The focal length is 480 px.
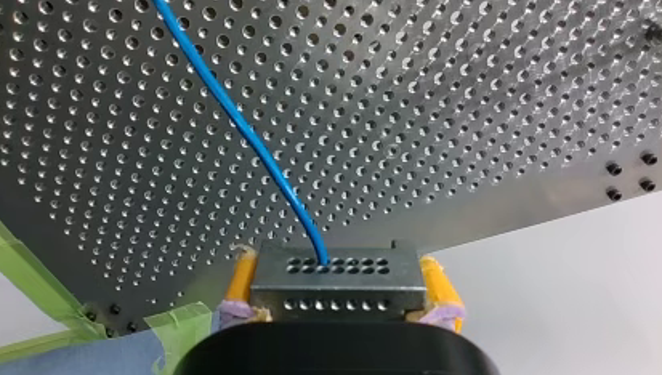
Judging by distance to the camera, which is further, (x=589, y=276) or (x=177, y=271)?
(x=589, y=276)

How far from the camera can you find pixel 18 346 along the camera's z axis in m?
0.55

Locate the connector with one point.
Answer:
(339, 282)

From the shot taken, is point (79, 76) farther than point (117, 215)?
No

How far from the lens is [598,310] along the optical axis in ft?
1.83

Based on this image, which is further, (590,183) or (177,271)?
(177,271)

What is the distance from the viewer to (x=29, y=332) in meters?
0.53

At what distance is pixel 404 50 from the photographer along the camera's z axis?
0.35 meters

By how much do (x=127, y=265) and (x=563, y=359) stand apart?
1.808ft

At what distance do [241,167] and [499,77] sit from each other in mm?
217

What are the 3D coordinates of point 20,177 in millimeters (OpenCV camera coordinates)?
(-258, -9, 404)

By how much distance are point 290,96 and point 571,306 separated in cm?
41.1

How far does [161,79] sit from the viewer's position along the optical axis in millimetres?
360

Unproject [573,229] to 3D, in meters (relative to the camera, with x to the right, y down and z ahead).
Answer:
(0.235, 0.041, 0.470)

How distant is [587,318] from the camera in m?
0.57

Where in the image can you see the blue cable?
(252, 140)

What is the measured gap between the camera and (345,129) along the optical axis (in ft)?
1.28

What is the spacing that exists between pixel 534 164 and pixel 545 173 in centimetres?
1.6

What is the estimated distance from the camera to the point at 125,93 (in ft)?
1.20
